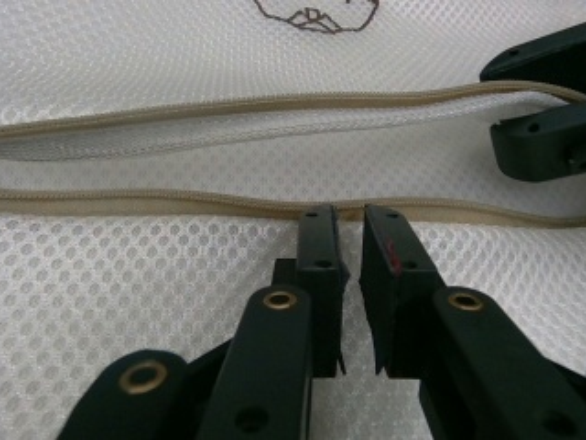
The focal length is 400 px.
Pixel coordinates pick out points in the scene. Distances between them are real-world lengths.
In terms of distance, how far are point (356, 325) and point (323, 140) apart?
0.184ft

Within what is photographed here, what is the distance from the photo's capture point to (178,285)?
0.293ft

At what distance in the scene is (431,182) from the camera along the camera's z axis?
116 mm

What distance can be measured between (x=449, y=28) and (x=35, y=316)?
19.3 cm

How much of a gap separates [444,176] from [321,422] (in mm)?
77

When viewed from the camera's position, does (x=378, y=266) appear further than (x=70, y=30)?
No

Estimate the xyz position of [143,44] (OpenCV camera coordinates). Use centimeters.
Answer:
(-4.9, -5.8, 13.3)

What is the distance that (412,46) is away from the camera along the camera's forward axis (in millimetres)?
170

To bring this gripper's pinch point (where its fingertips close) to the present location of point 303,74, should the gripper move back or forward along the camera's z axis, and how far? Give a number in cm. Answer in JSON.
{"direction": "forward", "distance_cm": 3.1}

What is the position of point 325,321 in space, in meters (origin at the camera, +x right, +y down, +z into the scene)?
(0.006, 0.019, 0.075)

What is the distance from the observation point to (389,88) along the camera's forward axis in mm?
149

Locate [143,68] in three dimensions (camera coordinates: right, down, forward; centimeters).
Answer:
(-4.6, -4.7, 12.5)

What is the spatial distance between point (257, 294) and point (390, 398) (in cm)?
3.8

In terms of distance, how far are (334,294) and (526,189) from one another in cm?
8.4

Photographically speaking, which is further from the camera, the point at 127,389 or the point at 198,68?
the point at 198,68

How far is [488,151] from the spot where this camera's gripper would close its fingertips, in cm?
5.9

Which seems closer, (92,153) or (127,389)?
(127,389)

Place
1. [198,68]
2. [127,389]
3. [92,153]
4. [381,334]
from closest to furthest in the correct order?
1. [127,389]
2. [381,334]
3. [92,153]
4. [198,68]

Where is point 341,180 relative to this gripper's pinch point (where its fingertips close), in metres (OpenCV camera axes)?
(0.000, -0.019, 0.000)

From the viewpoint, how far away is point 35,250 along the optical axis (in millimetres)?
88

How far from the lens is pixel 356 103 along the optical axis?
0.396ft

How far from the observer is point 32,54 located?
4.61 inches

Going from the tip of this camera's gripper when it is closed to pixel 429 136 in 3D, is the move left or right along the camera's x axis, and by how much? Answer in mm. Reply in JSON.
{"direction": "right", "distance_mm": 30}

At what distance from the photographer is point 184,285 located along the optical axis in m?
0.090

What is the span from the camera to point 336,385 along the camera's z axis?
8.5 centimetres

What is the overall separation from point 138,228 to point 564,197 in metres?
0.127

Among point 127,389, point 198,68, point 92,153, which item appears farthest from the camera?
point 198,68
